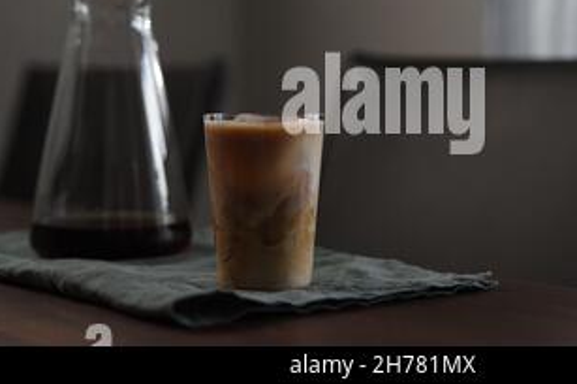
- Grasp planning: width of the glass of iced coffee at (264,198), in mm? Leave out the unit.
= 73
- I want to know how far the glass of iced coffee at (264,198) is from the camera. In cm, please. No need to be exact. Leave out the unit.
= 130
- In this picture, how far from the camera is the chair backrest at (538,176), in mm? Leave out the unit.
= 1650
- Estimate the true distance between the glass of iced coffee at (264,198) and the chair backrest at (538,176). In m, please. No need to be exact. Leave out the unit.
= 0.41
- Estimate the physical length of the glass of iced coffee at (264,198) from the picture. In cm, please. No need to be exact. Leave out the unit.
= 12
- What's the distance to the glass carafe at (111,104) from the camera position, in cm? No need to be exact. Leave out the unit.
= 147
